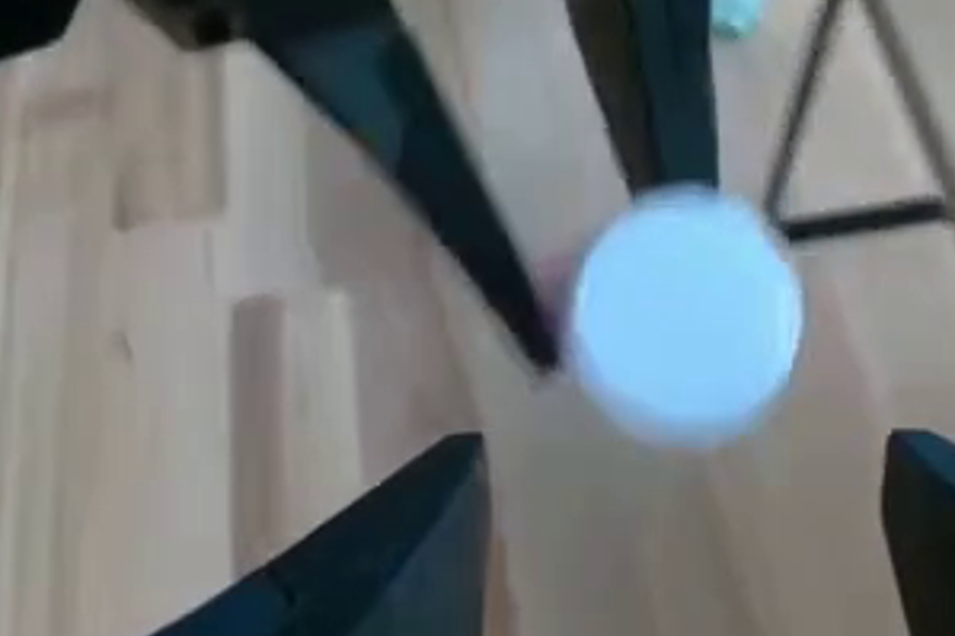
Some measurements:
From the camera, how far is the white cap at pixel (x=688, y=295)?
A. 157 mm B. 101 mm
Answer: B
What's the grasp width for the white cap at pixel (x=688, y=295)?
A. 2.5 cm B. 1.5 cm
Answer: A
